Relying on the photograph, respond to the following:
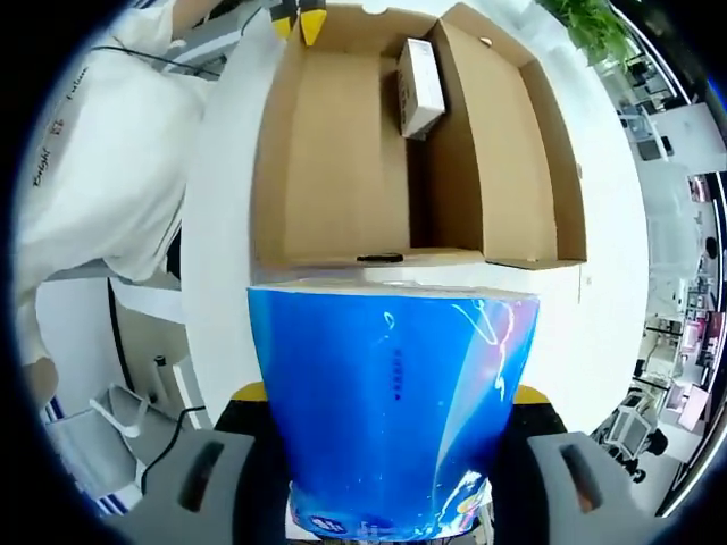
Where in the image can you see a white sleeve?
(91, 136)

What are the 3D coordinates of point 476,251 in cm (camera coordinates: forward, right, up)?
(16.0, 6.7, 1.8)

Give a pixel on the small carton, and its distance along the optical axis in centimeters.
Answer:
(419, 85), 16.7 centimeters

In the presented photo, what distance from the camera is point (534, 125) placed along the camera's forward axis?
20.5 centimetres

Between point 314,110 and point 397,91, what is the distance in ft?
0.34

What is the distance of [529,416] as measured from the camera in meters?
0.07

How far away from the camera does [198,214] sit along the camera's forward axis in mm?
192

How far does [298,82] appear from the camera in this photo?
0.20 metres

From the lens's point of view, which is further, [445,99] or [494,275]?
[494,275]

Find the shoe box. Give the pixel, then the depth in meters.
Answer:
[534, 172], 0.199 meters

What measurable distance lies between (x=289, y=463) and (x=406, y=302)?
7.5cm

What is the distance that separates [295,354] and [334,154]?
0.21 meters

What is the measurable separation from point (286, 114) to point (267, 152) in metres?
0.09

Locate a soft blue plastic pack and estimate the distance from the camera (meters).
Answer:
(386, 341), 0.060 meters

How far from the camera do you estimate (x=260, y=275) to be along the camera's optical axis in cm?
21.1

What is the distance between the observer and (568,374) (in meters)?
0.32

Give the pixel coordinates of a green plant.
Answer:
(591, 22)

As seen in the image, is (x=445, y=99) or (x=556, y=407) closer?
(x=445, y=99)

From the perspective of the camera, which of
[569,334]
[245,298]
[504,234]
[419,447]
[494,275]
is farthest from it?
[569,334]

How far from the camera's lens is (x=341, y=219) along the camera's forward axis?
22.1cm

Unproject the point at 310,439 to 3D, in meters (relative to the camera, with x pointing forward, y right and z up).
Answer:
(0.062, -0.023, -0.053)

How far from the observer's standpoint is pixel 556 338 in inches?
11.80
